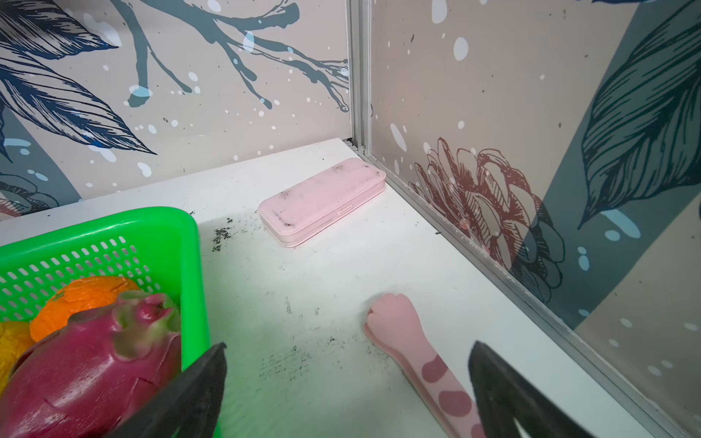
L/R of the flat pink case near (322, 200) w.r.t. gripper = left
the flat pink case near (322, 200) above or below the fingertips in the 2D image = above
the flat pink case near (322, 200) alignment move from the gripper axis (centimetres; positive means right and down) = -3.6, 5.7
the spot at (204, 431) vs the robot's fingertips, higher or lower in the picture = lower
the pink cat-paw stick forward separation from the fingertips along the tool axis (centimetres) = 7.4
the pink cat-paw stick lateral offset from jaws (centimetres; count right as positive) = 5.1
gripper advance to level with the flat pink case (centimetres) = 27.0
